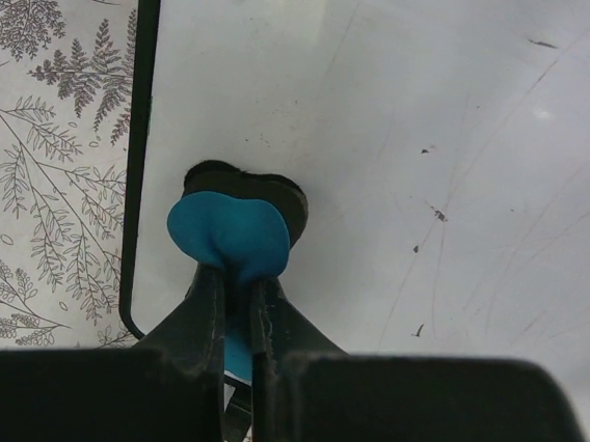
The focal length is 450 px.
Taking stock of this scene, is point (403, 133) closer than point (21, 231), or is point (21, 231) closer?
point (403, 133)

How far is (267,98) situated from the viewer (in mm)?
115

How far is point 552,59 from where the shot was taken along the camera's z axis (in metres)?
0.097

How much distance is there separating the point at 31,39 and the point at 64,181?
0.286 feet

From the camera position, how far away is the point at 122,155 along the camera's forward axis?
23.7 centimetres

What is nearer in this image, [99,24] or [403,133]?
[403,133]

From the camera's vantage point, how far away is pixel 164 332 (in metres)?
0.085

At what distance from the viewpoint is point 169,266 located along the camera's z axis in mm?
167

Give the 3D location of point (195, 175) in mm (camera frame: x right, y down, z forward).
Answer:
(-30, -14, 134)

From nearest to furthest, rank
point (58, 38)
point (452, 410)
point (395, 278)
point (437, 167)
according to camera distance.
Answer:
point (452, 410), point (437, 167), point (395, 278), point (58, 38)

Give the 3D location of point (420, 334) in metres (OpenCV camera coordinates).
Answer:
(0.041, 0.038, 0.157)

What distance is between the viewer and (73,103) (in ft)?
0.779

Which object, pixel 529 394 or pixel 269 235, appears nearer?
pixel 529 394

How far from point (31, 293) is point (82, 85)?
0.383ft

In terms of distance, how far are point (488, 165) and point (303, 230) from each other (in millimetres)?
54

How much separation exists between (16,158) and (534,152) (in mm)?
238

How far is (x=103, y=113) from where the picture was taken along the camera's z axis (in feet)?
0.784

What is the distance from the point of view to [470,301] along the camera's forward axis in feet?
0.470

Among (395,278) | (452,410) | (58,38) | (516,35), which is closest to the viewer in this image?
(452,410)

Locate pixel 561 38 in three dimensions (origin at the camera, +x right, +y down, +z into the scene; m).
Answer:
(0.052, -0.036, 0.094)

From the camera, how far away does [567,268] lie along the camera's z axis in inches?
5.02

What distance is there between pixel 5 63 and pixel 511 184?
0.850 feet

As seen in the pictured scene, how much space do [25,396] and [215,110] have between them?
100 mm
